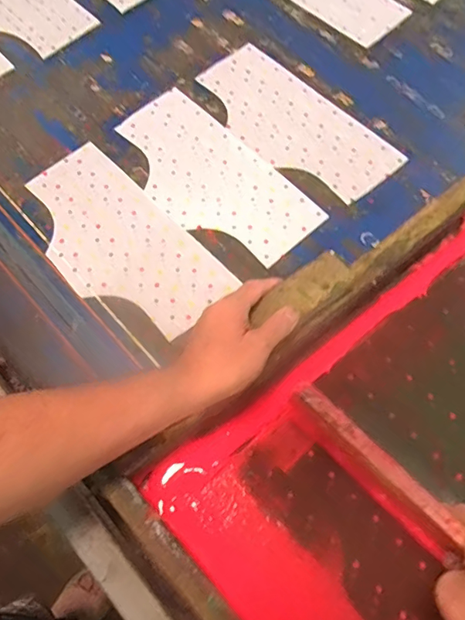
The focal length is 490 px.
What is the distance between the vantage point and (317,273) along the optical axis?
1.760 feet

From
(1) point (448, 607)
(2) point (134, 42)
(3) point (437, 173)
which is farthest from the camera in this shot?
(2) point (134, 42)

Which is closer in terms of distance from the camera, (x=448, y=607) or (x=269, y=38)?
(x=448, y=607)

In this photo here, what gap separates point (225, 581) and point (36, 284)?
0.41 meters

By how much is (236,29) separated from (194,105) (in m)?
0.18

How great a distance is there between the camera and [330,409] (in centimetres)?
42.8

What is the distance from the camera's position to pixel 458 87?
792 mm

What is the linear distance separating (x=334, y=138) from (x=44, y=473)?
1.956 feet

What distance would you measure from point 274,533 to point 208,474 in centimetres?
8.8

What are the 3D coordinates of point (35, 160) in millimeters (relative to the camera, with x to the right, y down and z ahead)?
(-282, -210, 686)

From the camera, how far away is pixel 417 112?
30.18 inches

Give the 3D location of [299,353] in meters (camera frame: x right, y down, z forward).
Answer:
(0.073, 0.052, 0.558)

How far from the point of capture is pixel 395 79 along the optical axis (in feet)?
2.62

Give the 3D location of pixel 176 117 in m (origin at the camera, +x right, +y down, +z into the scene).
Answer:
(-0.085, -0.277, 0.733)

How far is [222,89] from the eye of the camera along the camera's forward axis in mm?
763

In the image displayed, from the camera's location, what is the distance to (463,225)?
668 mm

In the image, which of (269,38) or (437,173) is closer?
(437,173)

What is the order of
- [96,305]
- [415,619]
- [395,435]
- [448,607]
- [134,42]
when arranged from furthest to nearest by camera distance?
[134,42], [96,305], [395,435], [415,619], [448,607]

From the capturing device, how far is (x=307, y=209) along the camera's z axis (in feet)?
2.19

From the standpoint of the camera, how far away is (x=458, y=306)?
611mm

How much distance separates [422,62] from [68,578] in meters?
1.44

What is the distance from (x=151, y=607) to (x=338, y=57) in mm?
805

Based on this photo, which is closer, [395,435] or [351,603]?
[351,603]
